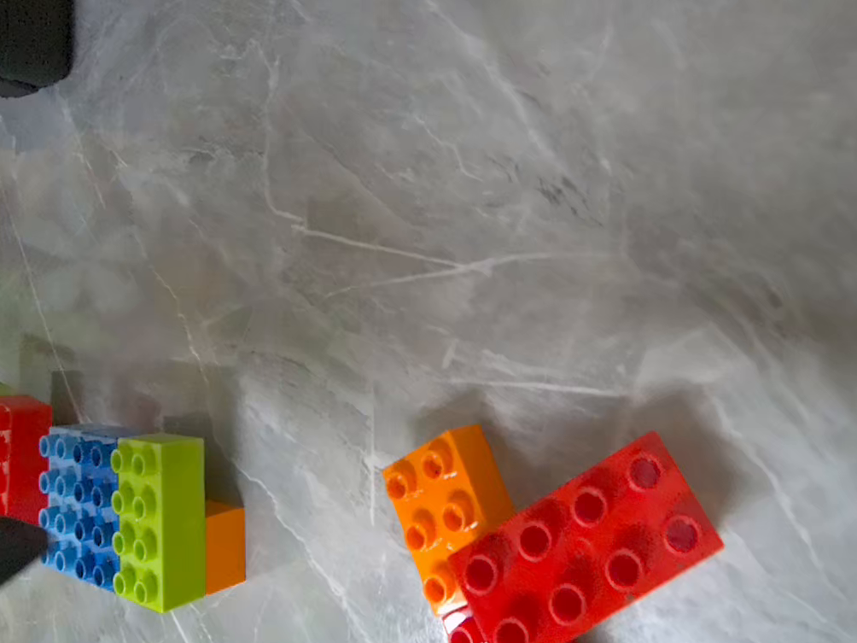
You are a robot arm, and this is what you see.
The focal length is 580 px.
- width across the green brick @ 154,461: 3.6 cm
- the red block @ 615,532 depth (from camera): 14.8 cm
